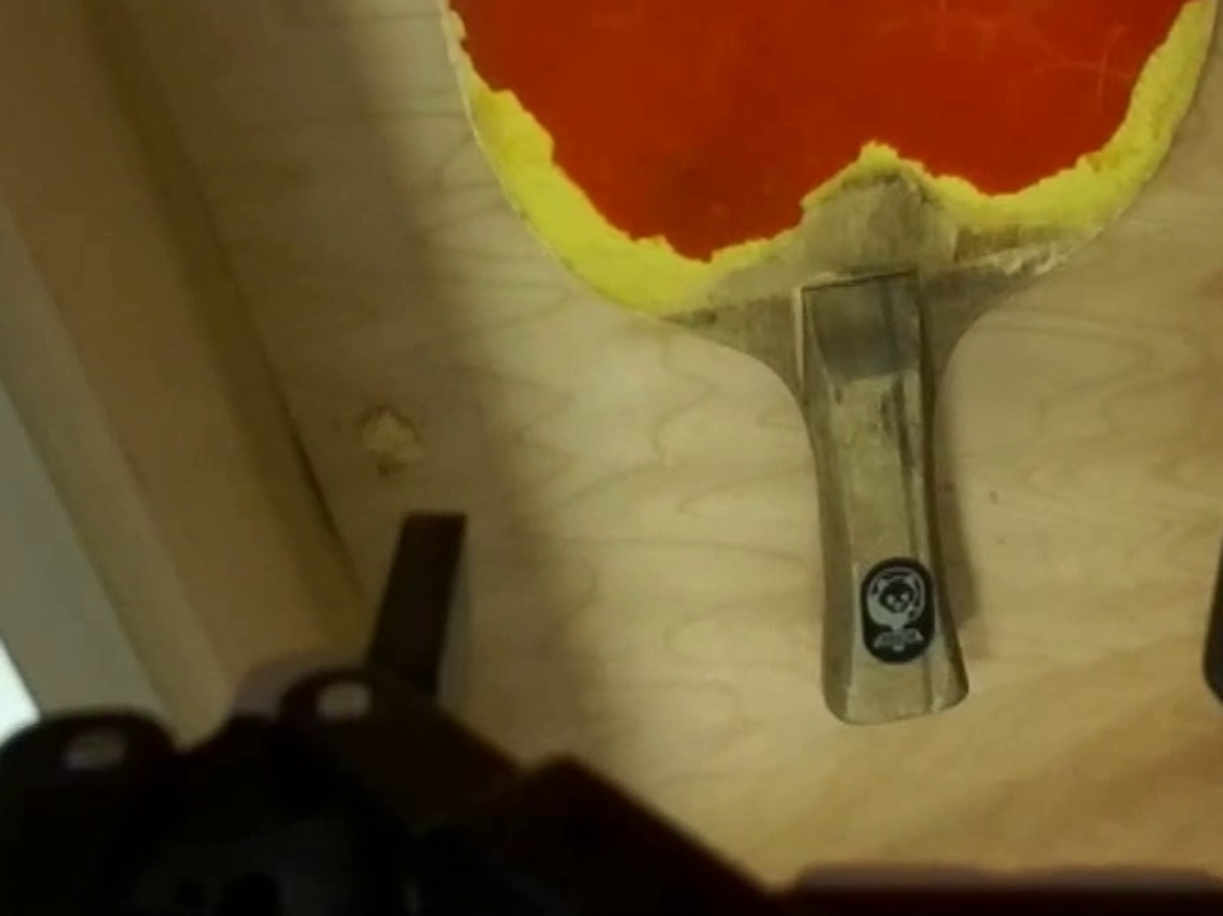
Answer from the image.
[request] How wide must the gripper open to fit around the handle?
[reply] 0.024 metres
